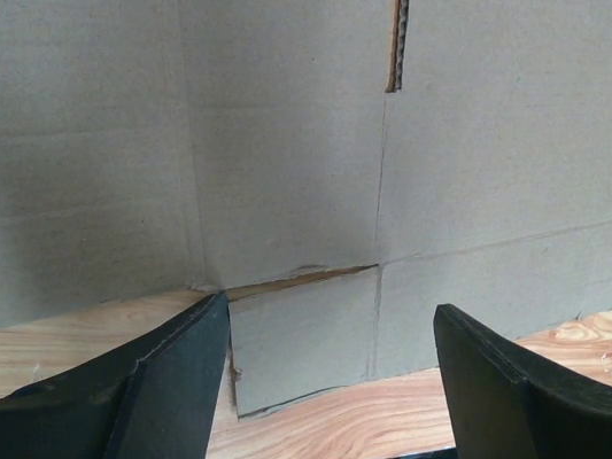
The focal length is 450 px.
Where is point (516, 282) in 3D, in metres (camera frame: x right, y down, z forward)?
(0.098, 0.025, 0.201)

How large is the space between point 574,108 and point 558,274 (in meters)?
0.081

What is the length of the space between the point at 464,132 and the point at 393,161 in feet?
0.099

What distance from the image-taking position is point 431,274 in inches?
7.09

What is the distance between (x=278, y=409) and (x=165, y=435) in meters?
0.091

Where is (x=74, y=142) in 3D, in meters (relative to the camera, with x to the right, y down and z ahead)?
(-0.059, -0.022, 0.119)

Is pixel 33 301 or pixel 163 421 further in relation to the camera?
pixel 33 301

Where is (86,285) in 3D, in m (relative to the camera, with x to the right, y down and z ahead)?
(-0.063, 0.016, 0.133)

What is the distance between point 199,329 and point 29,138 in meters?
0.063

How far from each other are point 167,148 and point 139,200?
17 mm

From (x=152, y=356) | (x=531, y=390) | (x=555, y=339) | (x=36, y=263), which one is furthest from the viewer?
(x=555, y=339)

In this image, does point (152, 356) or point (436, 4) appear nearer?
point (152, 356)

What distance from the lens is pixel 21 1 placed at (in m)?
0.105

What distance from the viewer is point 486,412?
0.095 meters

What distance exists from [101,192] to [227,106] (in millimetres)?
42

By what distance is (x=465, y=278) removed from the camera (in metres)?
0.188

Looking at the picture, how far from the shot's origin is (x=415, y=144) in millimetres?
154

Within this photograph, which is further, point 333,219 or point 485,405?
point 333,219

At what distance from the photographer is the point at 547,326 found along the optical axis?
22.3cm

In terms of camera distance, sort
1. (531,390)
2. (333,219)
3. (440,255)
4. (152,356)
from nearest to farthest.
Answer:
(531,390) → (152,356) → (333,219) → (440,255)

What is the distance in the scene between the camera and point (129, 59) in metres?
0.115

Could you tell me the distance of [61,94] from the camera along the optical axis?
11.4 centimetres

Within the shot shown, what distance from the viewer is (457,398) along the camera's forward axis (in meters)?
0.117
